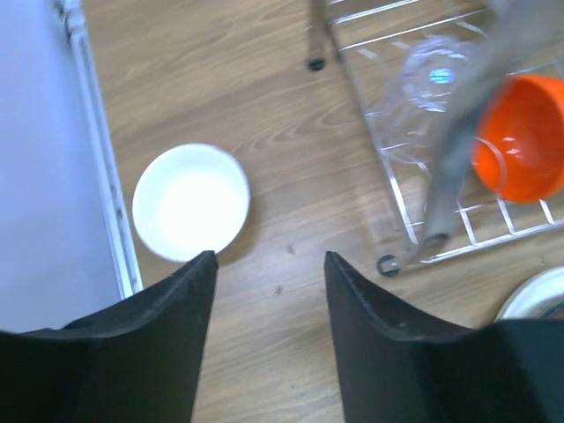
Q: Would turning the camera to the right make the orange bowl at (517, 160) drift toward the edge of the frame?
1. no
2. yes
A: 1
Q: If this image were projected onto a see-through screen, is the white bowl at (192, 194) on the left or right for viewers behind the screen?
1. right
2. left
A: 1
